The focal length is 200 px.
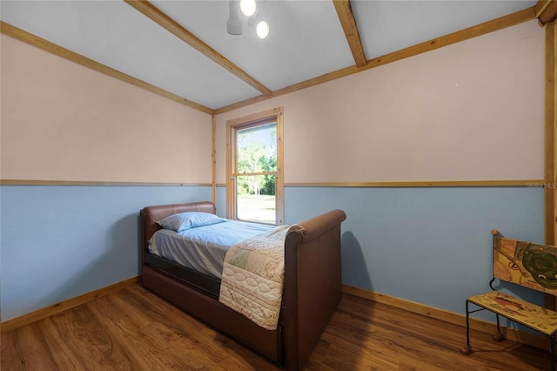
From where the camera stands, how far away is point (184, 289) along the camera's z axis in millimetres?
1821

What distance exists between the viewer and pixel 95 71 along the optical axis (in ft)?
6.94

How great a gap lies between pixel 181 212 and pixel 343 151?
2.18 meters

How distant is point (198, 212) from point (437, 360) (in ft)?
8.94

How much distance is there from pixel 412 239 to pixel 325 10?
2.11 meters

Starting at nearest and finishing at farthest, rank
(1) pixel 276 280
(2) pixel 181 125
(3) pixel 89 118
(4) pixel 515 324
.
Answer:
(1) pixel 276 280 < (4) pixel 515 324 < (3) pixel 89 118 < (2) pixel 181 125

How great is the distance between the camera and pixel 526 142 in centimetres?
150

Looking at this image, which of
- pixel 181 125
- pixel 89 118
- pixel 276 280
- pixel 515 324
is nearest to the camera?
pixel 276 280

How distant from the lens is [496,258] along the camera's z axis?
155cm

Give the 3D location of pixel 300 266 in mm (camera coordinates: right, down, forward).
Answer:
(139, 503, 1238)

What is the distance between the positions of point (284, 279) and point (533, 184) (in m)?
1.98

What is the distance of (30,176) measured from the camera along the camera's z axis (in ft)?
5.74

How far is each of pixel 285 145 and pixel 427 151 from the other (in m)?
1.56

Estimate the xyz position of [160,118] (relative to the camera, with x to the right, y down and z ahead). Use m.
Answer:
(-1.61, -0.91, 2.71)

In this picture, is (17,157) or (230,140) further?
(230,140)

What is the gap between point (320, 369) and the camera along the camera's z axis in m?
1.29

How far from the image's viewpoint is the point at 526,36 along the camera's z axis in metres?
1.51

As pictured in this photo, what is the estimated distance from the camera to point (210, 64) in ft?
7.29

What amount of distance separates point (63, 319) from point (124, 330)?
26.2 inches

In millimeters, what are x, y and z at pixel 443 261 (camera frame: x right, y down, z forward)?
(1470, 679, 1766)

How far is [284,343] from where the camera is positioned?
1.26m

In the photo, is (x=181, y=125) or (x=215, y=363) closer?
(x=215, y=363)

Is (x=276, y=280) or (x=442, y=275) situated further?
(x=442, y=275)
